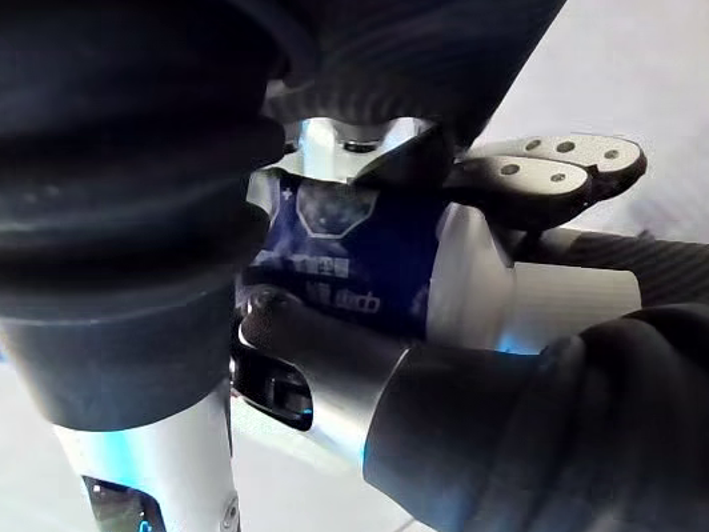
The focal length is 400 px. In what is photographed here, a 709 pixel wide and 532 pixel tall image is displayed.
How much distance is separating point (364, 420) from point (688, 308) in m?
0.069

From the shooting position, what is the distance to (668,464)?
0.063 metres

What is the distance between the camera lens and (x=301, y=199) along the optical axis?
112 mm

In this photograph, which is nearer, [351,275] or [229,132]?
[229,132]

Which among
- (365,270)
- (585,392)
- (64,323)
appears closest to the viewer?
(64,323)

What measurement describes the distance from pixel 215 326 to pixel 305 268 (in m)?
0.044

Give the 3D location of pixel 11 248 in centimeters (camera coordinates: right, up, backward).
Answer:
(-4.0, 0.2, -4.6)

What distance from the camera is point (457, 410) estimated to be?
78 mm

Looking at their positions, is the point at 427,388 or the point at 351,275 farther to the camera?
the point at 351,275

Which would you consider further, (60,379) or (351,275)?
(351,275)

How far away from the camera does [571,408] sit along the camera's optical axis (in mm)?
73

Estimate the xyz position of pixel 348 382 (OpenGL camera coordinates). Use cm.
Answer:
(-0.1, -2.5, -8.6)

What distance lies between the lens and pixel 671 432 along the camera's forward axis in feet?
0.212

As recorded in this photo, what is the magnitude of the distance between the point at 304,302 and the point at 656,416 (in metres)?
0.076

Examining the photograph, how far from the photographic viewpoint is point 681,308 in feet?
0.268

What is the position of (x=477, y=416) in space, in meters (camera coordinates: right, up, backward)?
(0.024, -0.029, -0.077)

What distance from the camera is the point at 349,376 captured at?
86mm

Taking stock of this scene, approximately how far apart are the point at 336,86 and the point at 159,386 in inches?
2.60

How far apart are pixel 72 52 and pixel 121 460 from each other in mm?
63

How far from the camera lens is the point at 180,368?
0.209 ft

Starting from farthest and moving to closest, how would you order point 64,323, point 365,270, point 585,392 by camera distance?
point 365,270 → point 585,392 → point 64,323

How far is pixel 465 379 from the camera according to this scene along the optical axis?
0.264 feet

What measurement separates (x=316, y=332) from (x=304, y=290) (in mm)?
16
